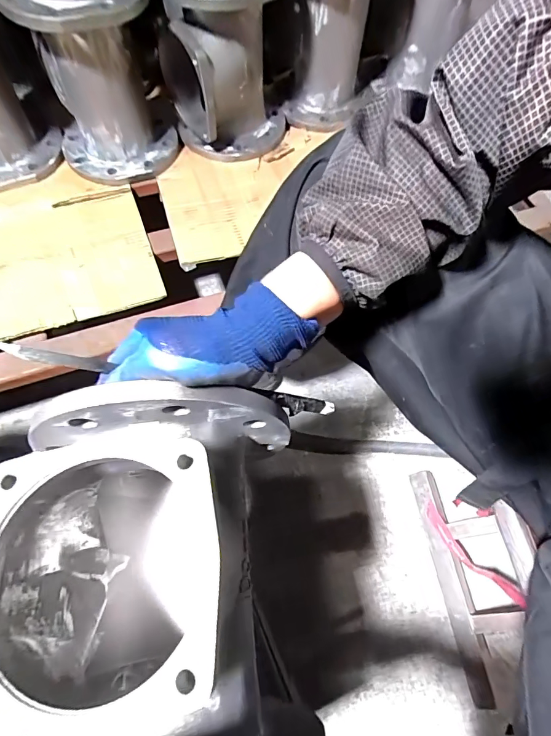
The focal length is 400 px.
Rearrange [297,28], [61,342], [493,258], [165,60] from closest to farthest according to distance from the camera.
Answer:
[493,258] → [61,342] → [165,60] → [297,28]

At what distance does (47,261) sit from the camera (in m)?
0.67

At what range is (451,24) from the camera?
0.82 m

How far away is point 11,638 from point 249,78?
2.844ft

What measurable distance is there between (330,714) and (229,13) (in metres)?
1.03

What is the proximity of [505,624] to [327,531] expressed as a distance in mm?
265

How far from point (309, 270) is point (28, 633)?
0.30 metres

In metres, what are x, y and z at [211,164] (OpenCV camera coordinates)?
(-0.129, -0.405, 0.843)

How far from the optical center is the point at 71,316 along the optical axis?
630 millimetres

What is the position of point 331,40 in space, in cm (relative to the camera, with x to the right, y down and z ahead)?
(10.6, -61.1, 80.2)

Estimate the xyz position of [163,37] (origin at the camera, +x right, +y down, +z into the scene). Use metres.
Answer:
(-0.192, -0.562, 0.735)

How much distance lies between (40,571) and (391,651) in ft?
1.65

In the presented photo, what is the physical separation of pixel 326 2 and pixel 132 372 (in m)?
0.83

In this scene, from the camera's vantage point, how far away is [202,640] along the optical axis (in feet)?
0.66

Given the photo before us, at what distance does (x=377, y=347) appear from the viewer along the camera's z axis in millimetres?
391

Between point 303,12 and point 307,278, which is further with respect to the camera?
point 303,12

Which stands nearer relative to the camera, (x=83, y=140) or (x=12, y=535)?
(x=12, y=535)

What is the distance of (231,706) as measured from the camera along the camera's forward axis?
0.775ft

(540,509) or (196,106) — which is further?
(196,106)

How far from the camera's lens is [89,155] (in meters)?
0.81

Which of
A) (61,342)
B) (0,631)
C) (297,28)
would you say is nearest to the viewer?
(0,631)

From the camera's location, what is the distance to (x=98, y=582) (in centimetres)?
31.4

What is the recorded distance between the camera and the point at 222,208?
0.78 metres
